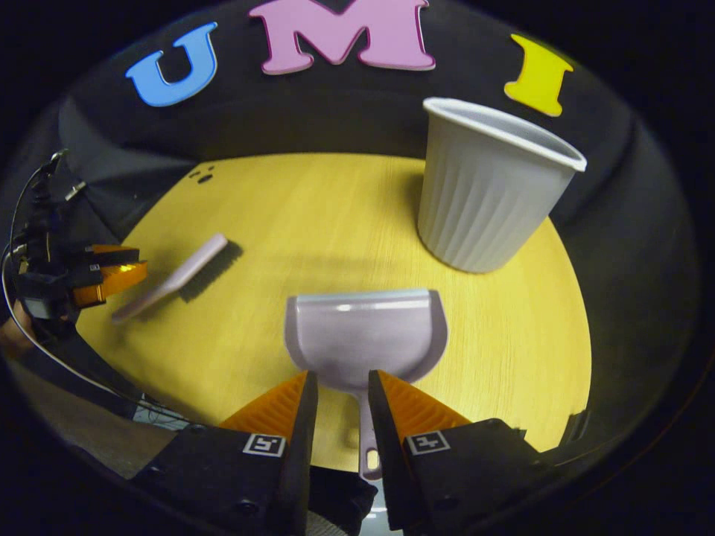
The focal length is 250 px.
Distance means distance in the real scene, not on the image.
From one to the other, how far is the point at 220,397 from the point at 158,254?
1.080 ft

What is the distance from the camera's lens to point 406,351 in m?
0.24

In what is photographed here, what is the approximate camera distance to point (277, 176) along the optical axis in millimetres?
487

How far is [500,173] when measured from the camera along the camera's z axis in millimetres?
170

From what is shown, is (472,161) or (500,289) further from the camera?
(500,289)

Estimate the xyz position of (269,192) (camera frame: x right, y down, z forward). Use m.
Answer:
(-0.178, -0.177, 0.442)

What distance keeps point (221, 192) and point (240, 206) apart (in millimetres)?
117

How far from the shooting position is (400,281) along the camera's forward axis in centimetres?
30.2

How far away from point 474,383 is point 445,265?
181 mm

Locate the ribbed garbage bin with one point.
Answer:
[487, 193]

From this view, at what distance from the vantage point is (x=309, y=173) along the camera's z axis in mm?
492

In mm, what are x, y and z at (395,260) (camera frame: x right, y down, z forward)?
(52, -11, 324)

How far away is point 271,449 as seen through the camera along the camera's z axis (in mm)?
54

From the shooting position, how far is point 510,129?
250mm

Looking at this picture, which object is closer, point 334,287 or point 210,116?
point 334,287

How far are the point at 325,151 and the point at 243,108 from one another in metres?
0.26

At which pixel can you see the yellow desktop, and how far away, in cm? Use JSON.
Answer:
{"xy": [278, 208], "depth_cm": 40.2}

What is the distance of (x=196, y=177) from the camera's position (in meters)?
0.54

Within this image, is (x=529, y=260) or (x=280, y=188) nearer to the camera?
(x=529, y=260)
